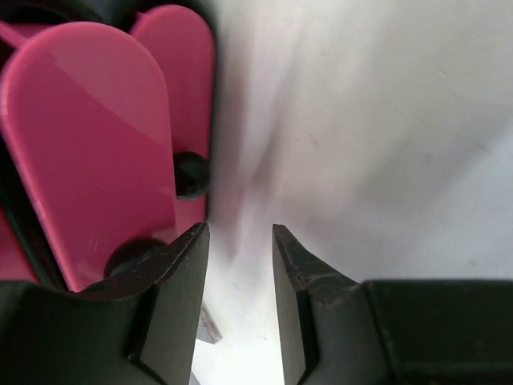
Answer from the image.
Measured at the fingertips, my distance to the pink drawer at pixel (87, 153) is 7.2 cm.
The gap between the jaw tips and the knob at pixel (190, 172) is about 5.4 cm.
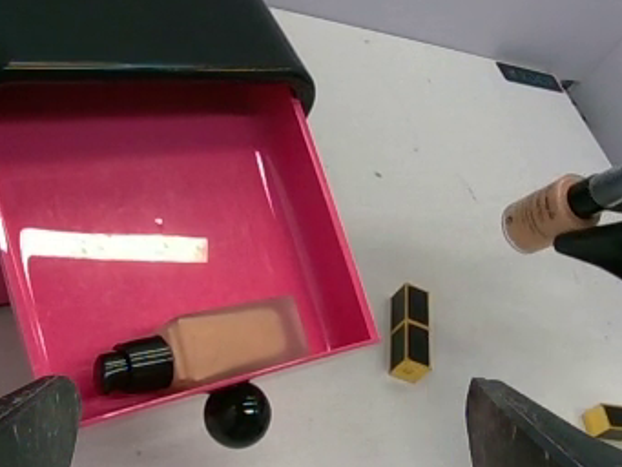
Measured at the fingertips, my distance to the foundation bottle at pixel (555, 210) is 34.3 cm.
The gap between the jaw tips and the open pink drawer at pixel (90, 179) is about 22.1 cm.
